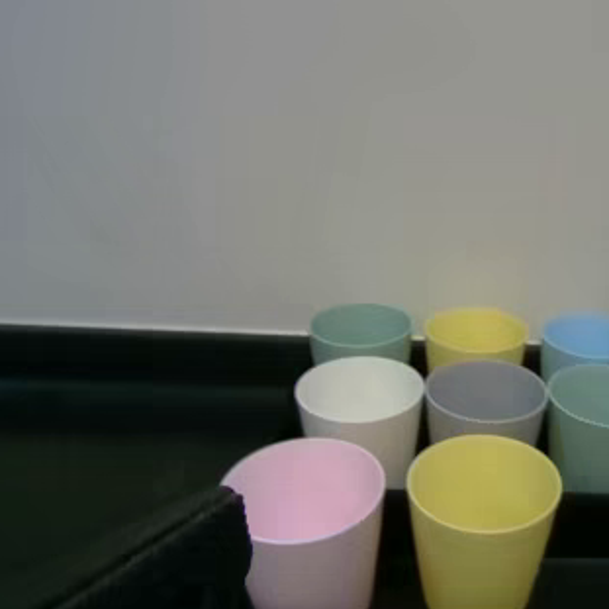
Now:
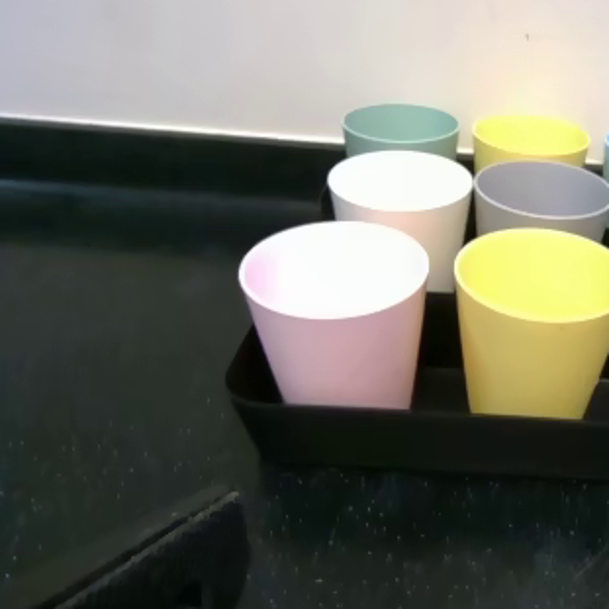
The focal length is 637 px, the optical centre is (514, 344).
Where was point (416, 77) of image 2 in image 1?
[374, 279]
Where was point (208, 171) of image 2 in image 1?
[183, 365]
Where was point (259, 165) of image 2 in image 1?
[231, 358]
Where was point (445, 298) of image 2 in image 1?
[401, 497]
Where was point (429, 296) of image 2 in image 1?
[387, 501]
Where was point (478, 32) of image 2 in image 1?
[428, 243]
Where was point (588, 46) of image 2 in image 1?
[523, 250]
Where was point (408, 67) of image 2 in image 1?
[366, 272]
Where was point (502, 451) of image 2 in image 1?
out of view
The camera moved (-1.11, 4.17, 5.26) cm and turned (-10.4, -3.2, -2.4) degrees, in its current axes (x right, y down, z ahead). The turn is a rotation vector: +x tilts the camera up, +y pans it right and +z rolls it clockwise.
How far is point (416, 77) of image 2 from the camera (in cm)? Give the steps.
Same point in image 1: (374, 279)
Lens distortion: small
With the camera's turn undone = (374, 279) rotated by (10.4, 3.2, 2.4) degrees = (412, 155)
Shift in y = 155 - 77 = 78 px
Pixels from centre = 155 - 344 = -189 px
Depth = (focal length · move down - pixels from centre · move ahead) / shift = (637 · 4.17 - (-189) · 5.26) / 78 = (2656.29 - (-994.14)) / 78 = 3650.43 / 78 = 46.8 cm
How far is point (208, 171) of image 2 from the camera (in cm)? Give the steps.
Same point in image 1: (183, 365)
Lens distortion: small
With the camera's turn undone = (183, 365) rotated by (10.4, 3.2, 2.4) degrees = (225, 237)
Shift in y = 237 - 171 = 66 px
Pixels from centre = 237 - 344 = -107 px
Depth = (focal length · move down - pixels from centre · move ahead) / shift = (637 · 4.17 - (-107) · 5.26) / 66 = (2656.29 - (-562.82)) / 66 = 3219.11 / 66 = 48.8 cm
